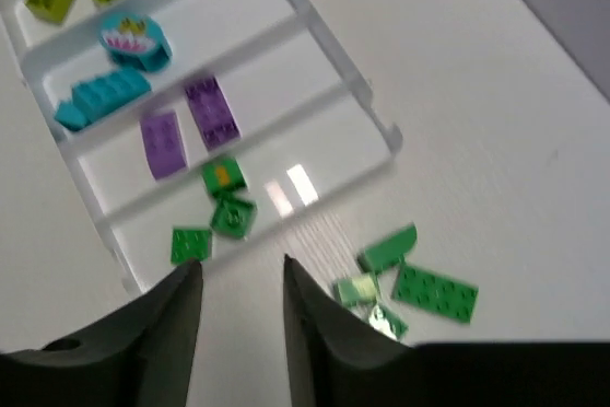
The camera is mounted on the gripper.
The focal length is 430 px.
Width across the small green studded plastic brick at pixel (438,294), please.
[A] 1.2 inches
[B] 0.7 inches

[A]

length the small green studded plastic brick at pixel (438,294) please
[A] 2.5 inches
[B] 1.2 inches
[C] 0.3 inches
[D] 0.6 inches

[A]

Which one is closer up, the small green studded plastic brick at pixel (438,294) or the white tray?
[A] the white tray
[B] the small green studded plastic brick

[B]

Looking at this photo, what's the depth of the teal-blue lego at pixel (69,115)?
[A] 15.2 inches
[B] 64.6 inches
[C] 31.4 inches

[A]

